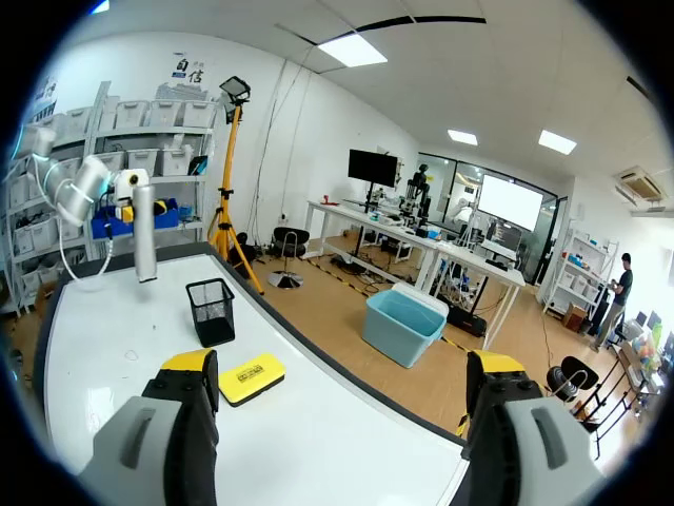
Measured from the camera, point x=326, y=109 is 9 ft away.
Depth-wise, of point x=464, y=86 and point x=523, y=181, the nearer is point x=464, y=86.
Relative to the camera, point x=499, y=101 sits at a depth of 6 ft.
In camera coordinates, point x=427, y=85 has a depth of 7 ft.
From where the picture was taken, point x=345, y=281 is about 8 ft away.
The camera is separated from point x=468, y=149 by 14 ft.
